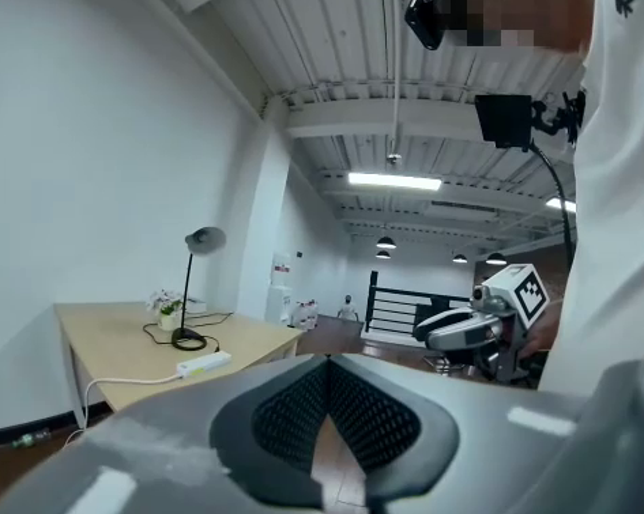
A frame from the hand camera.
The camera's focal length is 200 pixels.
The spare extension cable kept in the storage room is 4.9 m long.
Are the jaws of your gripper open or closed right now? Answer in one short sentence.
The gripper's jaws are closed, with their tips together.
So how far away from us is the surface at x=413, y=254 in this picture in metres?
About 4.63 meters
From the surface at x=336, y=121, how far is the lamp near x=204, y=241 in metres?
About 1.82 meters
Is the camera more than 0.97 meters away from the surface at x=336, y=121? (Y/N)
Y
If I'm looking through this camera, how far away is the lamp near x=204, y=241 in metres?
About 0.75 meters
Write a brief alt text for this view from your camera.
Gripper view of a white-walled workspace
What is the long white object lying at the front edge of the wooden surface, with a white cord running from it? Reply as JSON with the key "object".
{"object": "power strip"}
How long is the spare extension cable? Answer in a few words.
4.9 m
